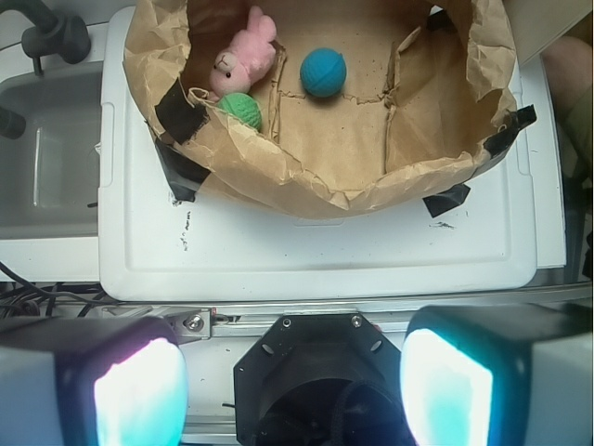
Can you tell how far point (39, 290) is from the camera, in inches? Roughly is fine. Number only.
12
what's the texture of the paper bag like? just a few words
crinkled and creased
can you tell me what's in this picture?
an open brown paper bag holding a pink plush toy and two balls sits on a white plastic surface next to a grey sink, with part of a gripper in view at the bottom.
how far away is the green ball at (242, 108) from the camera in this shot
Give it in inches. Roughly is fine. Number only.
10
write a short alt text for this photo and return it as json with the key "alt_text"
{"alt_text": "view from above of a brown paper bag with a pink plush toy, a blue ball and a green ball inside"}
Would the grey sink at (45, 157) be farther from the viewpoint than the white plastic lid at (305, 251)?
Yes
